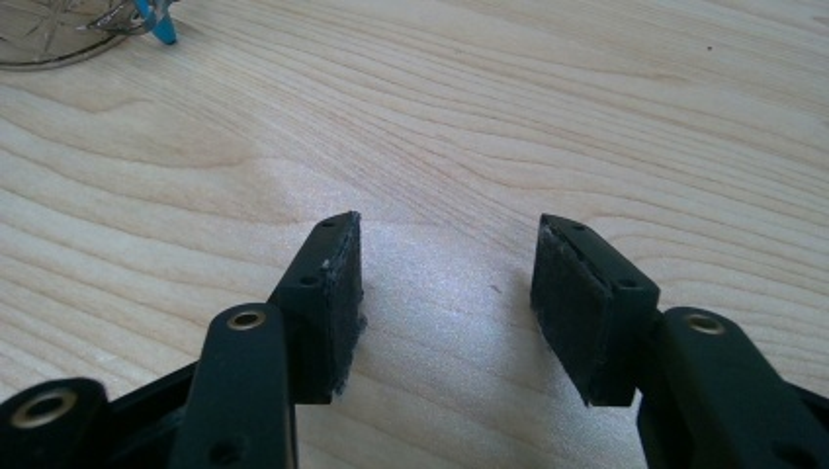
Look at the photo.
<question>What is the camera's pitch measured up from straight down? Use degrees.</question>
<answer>30</answer>
